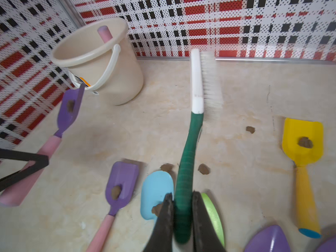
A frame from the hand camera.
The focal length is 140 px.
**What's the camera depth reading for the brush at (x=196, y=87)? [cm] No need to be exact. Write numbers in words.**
Twelve centimetres.

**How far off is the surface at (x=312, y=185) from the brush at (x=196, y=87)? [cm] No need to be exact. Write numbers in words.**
Twenty-nine centimetres.

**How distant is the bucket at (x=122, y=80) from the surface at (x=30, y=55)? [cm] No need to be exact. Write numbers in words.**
Forty-one centimetres.

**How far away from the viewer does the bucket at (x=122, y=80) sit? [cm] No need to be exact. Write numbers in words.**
Forty-three centimetres.

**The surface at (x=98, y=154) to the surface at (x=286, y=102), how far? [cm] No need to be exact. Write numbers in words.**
Fifty-two centimetres.

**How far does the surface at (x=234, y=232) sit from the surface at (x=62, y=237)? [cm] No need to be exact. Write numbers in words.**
Thirty-five centimetres.

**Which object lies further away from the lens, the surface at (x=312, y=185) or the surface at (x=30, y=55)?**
The surface at (x=30, y=55).

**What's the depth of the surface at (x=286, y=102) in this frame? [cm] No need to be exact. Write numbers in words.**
Thirty-three centimetres.

